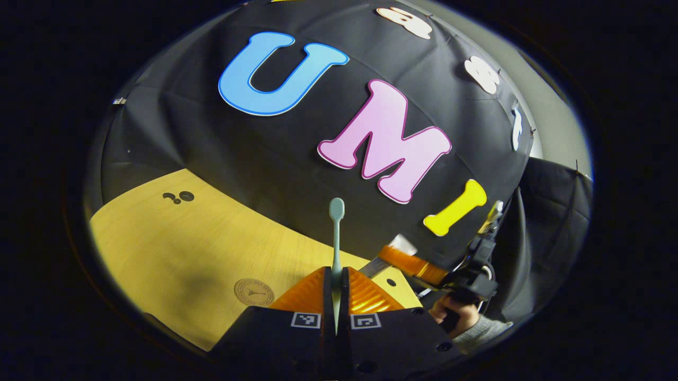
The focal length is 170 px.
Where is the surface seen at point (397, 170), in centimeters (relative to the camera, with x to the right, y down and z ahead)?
(18.7, -8.5, 50.5)

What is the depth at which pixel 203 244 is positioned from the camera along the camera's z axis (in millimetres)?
310

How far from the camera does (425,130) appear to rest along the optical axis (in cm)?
44.7

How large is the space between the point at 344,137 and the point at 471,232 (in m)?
0.844

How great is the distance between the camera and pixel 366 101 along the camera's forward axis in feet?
1.279

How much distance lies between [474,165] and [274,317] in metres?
0.774

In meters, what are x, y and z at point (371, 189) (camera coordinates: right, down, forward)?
(0.107, -0.018, 0.532)

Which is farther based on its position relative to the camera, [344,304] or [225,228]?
[225,228]

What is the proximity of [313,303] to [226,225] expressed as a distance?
478 mm

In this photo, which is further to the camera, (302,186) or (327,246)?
(327,246)

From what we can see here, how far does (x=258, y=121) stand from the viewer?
0.392m

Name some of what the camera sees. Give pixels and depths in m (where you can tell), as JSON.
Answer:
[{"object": "wooden desktop", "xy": [175, 238]}, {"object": "pale green toothbrush", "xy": [337, 233]}, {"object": "round brown coaster", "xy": [254, 292], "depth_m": 0.292}]

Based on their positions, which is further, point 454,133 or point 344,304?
point 454,133

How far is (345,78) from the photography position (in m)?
0.351

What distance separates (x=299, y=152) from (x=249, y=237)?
32.6 centimetres

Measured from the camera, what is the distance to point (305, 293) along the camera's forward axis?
90 mm

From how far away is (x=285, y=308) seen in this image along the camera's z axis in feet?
0.233

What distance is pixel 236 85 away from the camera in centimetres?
31.1
